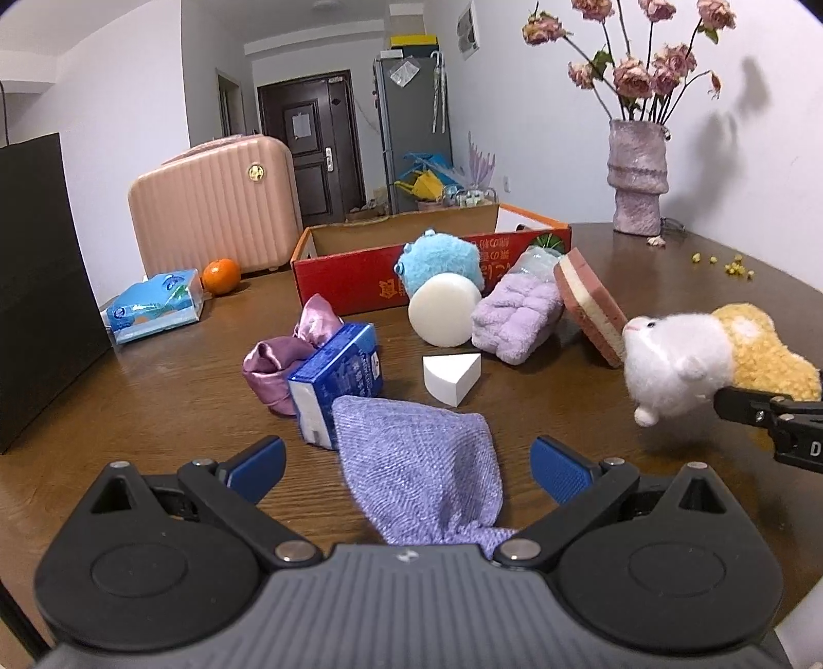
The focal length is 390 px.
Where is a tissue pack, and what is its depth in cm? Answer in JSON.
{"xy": [347, 365], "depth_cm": 23.7}
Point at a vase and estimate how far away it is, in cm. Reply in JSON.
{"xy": [638, 170], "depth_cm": 59.7}
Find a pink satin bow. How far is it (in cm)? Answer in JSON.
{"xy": [270, 363], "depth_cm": 25.4}
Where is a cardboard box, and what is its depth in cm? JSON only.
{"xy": [347, 263], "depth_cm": 39.4}
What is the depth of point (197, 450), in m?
0.241
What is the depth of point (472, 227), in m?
0.627
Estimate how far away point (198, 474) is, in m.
0.084
